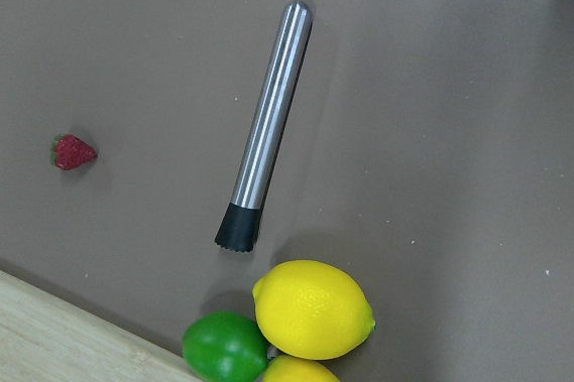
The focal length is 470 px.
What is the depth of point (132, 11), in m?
0.435
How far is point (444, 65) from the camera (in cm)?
36.4
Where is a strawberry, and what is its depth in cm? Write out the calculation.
Pixel: (71, 152)
Endpoints: (64, 169), (79, 140)
Size in pixels = √((79 - 64)² + (169 - 140)²) = 33 px
True size ≈ 2.8 cm
Depth = focal length · true size / size in pixels = 470 · 2.8 / 33 = 39.9 cm
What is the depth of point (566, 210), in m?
0.338
